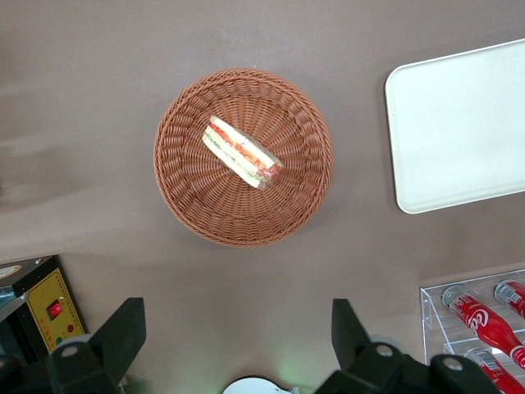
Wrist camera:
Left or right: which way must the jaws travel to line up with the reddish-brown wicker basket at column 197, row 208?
left
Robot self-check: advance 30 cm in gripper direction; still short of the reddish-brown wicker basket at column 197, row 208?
yes
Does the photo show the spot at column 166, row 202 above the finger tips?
yes
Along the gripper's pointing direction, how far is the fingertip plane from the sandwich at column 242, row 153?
32.3 cm
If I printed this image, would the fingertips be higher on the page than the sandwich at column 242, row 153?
no
